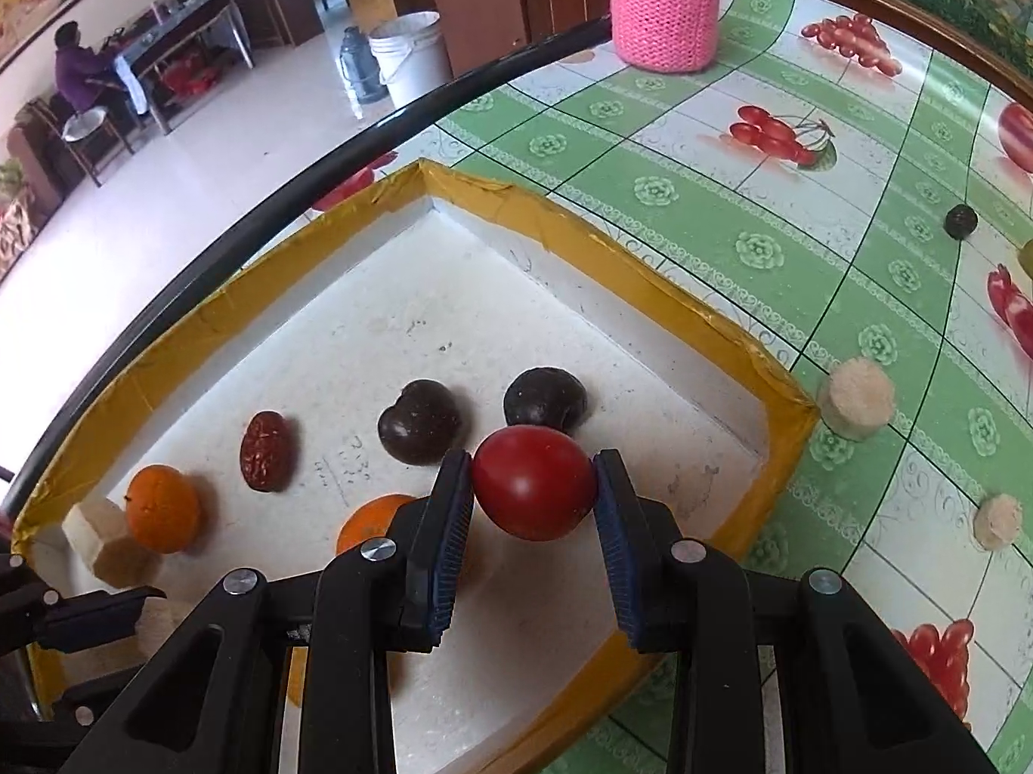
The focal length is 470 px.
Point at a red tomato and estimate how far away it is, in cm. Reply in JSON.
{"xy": [531, 477], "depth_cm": 10.3}
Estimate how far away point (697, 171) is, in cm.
21.4
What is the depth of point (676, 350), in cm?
13.7
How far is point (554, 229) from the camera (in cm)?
15.0
